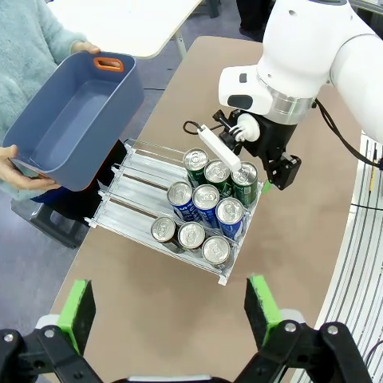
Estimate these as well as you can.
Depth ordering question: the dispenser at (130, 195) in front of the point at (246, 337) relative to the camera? no
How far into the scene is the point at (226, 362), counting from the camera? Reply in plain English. Around 53 centimeters.
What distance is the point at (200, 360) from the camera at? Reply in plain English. 54 centimeters, roughly.
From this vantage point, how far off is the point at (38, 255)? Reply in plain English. Looks like 171 centimeters.
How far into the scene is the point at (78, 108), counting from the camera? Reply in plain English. Close to 60 centimeters.
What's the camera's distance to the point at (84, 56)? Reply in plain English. Looks like 58 centimeters.
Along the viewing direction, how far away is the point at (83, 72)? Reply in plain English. That's 60 centimeters.
